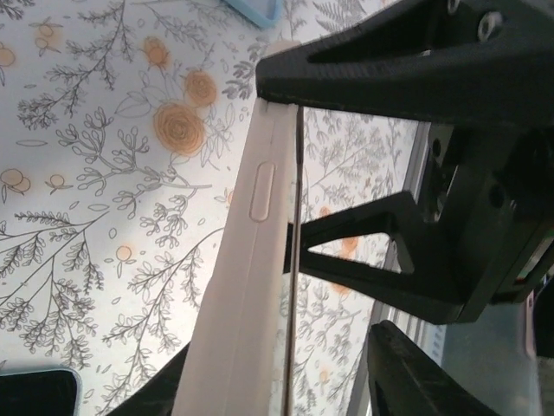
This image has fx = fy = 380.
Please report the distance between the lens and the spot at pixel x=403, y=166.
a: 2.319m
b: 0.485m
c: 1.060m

b

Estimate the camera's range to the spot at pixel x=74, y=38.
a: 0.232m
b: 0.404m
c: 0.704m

a

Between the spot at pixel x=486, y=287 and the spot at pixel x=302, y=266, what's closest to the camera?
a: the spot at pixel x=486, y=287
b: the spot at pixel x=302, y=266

a

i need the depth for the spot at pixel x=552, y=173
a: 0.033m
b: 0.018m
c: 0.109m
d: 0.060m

c

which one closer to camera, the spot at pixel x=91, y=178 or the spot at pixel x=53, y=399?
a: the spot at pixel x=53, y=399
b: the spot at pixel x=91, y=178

a

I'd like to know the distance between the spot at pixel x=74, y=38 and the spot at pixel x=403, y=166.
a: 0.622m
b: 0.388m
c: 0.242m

b

